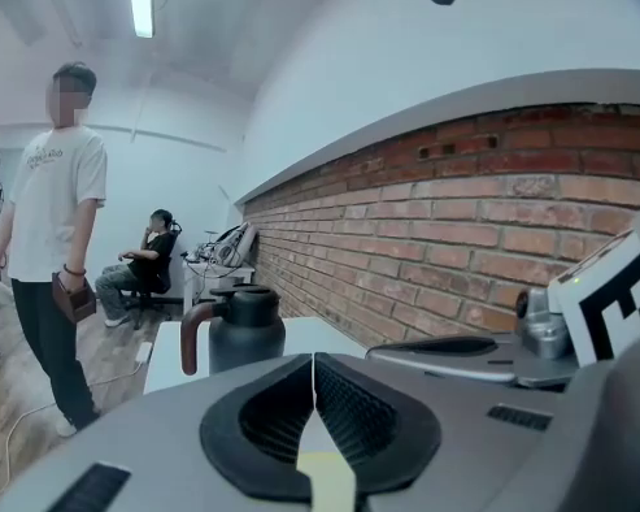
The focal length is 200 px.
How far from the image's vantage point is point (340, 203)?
2.714 ft

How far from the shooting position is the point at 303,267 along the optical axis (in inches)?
40.32

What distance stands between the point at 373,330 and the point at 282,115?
56.61 inches

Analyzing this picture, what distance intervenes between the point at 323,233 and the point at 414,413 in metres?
0.869

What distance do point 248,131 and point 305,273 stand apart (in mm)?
2307

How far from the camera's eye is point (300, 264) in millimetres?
1050

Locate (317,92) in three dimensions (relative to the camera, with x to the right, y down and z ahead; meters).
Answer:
(-0.008, -0.799, 0.804)

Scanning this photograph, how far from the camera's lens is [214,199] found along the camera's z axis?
234.6 centimetres

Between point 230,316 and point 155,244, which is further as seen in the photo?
point 155,244

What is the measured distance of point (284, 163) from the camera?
1012mm

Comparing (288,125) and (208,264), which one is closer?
(288,125)

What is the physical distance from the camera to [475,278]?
37.8cm

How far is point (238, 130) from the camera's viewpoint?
7.842ft

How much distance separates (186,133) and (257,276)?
85.30 inches

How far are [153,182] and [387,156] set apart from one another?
2647 millimetres

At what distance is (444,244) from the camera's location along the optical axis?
452 millimetres

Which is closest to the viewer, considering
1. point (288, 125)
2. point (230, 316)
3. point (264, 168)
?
point (230, 316)

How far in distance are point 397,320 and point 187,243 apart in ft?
8.400

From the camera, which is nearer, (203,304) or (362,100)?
(203,304)

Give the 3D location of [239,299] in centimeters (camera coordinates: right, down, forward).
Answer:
(-12.3, 6.6, 28.0)

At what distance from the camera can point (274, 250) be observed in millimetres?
1397

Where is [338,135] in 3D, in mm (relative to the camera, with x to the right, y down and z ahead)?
(65, -424, 631)

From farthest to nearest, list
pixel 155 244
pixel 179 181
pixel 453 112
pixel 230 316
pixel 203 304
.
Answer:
pixel 179 181, pixel 155 244, pixel 453 112, pixel 230 316, pixel 203 304
